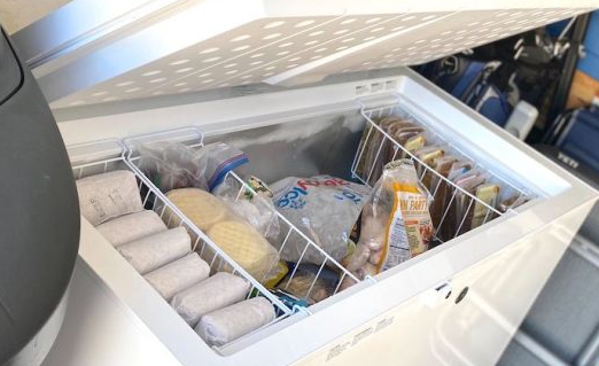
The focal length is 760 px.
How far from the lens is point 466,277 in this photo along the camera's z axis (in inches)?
51.9

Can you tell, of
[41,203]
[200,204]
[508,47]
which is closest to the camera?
[41,203]

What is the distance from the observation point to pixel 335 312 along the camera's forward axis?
105cm

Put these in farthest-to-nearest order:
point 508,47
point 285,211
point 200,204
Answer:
point 508,47 → point 285,211 → point 200,204

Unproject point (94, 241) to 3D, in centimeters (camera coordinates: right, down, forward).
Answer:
(-27, 8, 100)

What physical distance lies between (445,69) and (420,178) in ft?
2.33

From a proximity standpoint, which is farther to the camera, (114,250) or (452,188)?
(452,188)

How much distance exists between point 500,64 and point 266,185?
1.05 m

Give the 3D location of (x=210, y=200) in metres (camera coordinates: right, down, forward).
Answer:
(-0.15, 0.03, 1.30)

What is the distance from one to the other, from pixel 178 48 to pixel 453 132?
3.37 feet

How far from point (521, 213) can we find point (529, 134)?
1105 millimetres

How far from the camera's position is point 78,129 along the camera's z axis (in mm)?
1179

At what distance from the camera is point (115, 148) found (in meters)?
1.23

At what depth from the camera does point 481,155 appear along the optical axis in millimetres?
1776

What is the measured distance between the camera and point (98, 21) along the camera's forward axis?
926mm

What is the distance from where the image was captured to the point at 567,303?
2.17 metres

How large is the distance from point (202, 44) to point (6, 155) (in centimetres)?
30

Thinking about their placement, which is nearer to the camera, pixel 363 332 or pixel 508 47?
pixel 363 332

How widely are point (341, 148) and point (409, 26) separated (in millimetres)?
593

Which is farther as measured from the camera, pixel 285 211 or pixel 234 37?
pixel 285 211

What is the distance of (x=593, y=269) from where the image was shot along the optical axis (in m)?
2.09

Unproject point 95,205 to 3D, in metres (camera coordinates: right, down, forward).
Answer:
(-0.30, 0.03, 1.12)

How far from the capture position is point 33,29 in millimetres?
998
